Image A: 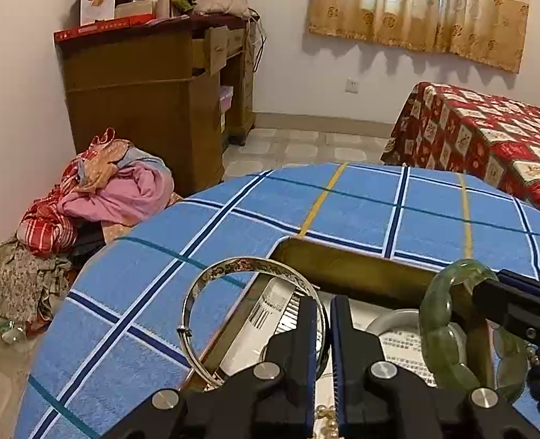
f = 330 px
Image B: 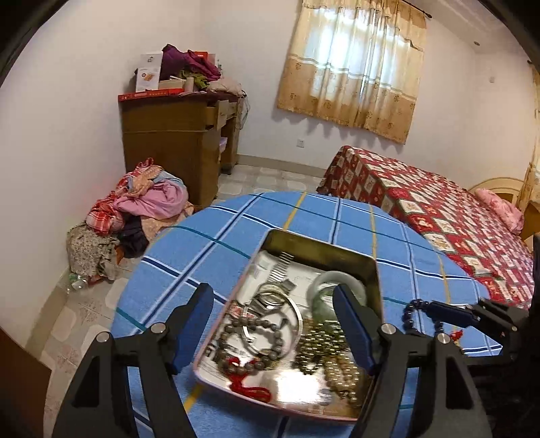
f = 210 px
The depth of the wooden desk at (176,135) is 0.96 m.
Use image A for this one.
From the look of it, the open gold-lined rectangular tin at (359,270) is 0.22 m from the camera.
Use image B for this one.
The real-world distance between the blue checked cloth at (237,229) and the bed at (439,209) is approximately 0.75 m.
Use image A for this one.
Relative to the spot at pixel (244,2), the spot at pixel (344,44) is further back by 0.53 m.
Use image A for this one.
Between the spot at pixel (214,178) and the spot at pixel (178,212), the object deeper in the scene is the spot at pixel (214,178).
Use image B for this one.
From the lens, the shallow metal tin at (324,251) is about 0.26 m away.
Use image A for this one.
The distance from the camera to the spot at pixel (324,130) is 2.22 m.
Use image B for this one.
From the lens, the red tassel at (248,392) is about 0.13 m away.
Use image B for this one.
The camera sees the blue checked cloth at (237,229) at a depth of 0.30 m.
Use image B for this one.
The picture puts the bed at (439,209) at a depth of 0.59 m.
